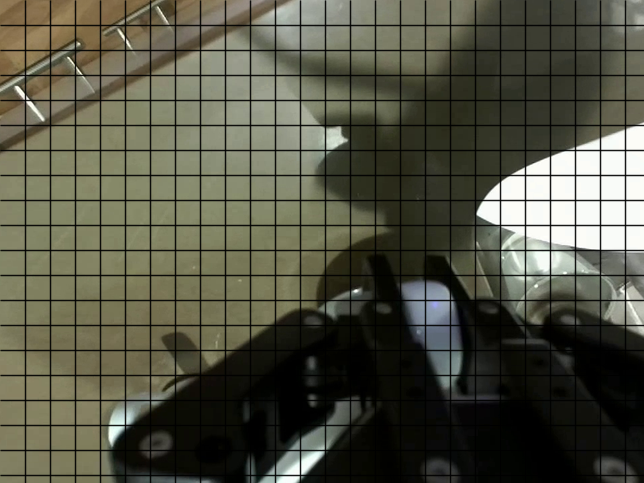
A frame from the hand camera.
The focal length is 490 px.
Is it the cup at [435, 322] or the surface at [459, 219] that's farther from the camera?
The surface at [459, 219]
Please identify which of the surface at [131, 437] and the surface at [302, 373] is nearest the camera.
The surface at [131, 437]
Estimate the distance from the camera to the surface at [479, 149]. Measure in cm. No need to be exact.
19cm
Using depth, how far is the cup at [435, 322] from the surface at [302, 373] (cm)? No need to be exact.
4cm
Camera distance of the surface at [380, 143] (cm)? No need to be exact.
20cm
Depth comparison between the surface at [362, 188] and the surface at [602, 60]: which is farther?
The surface at [362, 188]
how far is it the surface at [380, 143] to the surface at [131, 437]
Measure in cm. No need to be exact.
14cm
